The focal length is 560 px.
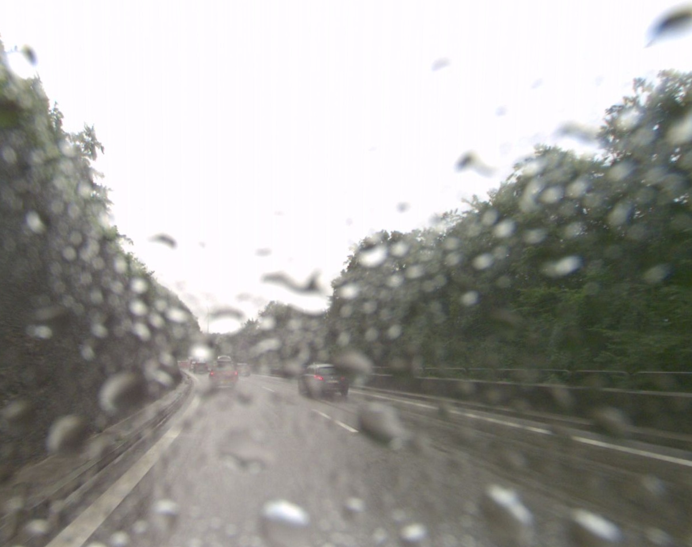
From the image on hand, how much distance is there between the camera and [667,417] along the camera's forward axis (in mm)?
11645

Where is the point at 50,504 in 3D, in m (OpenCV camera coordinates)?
(-3.19, 2.45, 5.35)

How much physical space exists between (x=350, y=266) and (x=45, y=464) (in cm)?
5997

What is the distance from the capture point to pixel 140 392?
1649cm

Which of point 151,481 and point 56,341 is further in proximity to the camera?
point 56,341

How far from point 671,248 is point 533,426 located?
2534cm

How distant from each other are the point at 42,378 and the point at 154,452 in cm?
223

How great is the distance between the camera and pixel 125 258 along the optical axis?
21892mm

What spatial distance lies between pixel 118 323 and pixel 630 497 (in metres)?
14.3

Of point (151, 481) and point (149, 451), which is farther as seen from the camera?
point (149, 451)

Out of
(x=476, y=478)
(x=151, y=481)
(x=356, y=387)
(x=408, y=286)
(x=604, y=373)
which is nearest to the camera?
(x=151, y=481)

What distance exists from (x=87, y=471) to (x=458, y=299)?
3786 centimetres

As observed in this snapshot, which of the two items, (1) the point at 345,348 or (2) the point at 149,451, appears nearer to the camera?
(2) the point at 149,451

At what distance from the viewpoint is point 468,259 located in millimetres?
49140

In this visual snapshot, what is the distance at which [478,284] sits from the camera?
43111mm

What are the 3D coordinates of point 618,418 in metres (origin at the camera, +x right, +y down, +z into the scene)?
(5.73, 3.16, 12.89)

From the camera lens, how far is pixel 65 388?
899 cm

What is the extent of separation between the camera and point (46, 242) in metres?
11.0

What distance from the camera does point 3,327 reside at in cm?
729

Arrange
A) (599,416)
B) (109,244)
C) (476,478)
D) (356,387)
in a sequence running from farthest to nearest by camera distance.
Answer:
(356,387)
(109,244)
(599,416)
(476,478)

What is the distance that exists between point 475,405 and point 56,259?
12.9 m

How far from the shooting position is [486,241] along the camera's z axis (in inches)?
1701

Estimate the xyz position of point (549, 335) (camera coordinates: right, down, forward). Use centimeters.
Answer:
(1118, 367, 3388)
